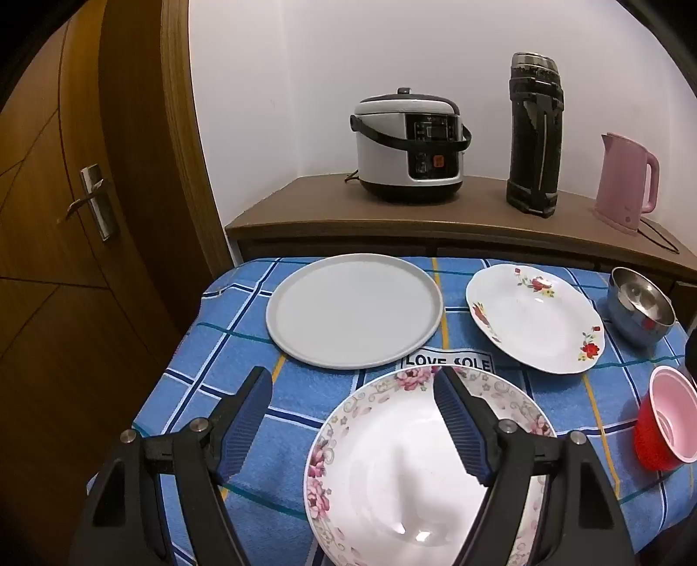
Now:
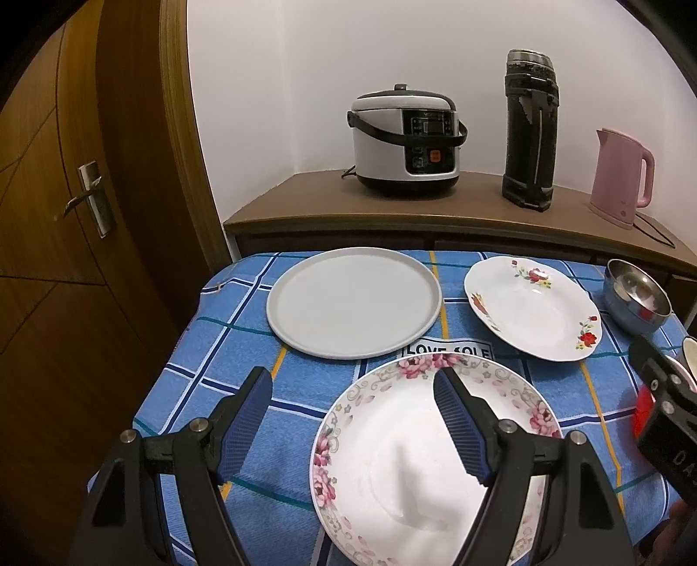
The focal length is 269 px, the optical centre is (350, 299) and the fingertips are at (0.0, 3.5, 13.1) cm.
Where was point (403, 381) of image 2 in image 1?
[401, 392]
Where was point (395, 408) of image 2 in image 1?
[392, 420]
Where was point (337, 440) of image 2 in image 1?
[333, 451]
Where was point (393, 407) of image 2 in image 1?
[390, 418]
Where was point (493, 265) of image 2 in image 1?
[496, 273]
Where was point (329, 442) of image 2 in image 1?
[324, 454]
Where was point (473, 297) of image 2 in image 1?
[474, 306]
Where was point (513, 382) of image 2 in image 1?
[513, 395]
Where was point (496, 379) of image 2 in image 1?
[495, 391]
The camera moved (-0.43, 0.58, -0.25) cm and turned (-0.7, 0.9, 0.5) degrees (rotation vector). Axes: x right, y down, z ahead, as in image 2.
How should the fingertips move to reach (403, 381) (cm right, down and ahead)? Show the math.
Match in image 1: (401, 392)
Lens distortion: small
Corrected for the turn = (401, 392) rotated by (0.7, -0.9, -0.5) degrees = (397, 388)
Parallax in y = 388 - 381 = 7 px, too small to triangulate
Depth ≈ 20.2 cm
Right of the camera ≈ 4.2 cm
Down from the camera ≈ 6.4 cm
Offset = (right, down, depth) - fingertips = (4.2, 6.4, 20.2) - (0.0, 3.5, 13.1) = (4.2, 2.9, 7.1) cm
Would closing now pinch that exact spot? no
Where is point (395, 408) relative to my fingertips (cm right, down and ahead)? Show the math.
Match in image 1: (392, 420)
Lens distortion: small
Corrected for the turn = (392, 420) rotated by (0.7, -0.9, -0.5) degrees = (388, 415)
Parallax in x = 388 - 395 = -7 px, too small to triangulate
Depth ≈ 19.2 cm
Right of the camera ≈ 3.4 cm
Down from the camera ≈ 8.4 cm
Offset = (right, down, depth) - fingertips = (3.4, 8.4, 19.2) - (0.0, 3.5, 13.1) = (3.4, 4.9, 6.1) cm
Would closing now pinch that exact spot? no
